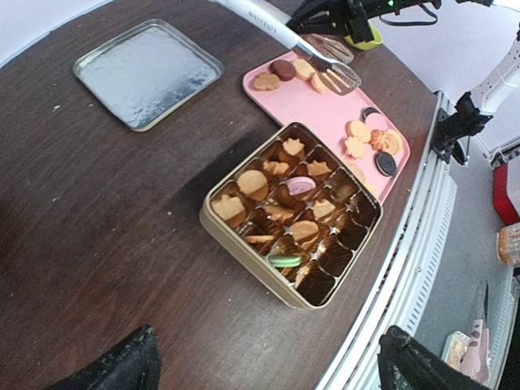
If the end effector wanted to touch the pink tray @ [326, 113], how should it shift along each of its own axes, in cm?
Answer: Measured from the fingertips in the end effector's frame, the pink tray @ [326, 113] lies 9.8 cm right, 4.3 cm up and 41.9 cm forward.
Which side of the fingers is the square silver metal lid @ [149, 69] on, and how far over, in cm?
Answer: To line the gripper up with the square silver metal lid @ [149, 69], it needs to move 18.8 cm left.
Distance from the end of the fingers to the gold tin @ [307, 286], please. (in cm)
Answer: The distance from the fingertips to the gold tin @ [307, 286] is 24.4 cm.
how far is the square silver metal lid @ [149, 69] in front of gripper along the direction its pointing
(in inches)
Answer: The approach-axis offset between the TCP and the square silver metal lid @ [149, 69] is 13.9 in.
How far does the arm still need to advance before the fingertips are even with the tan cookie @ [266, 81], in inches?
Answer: The gripper's remaining advance to be level with the tan cookie @ [266, 81] is 15.7 in.
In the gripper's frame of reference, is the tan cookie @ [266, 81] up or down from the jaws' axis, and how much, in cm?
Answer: In gripper coordinates, the vertical correction needed to align with the tan cookie @ [266, 81] is 9.6 cm up.
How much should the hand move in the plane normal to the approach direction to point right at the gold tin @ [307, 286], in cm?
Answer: Aligning the claw with the gold tin @ [307, 286] in the gripper's frame takes 4.7 cm right and 14.2 cm down.
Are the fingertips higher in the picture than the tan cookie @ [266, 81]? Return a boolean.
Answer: False.
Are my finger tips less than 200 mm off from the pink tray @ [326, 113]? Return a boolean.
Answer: false
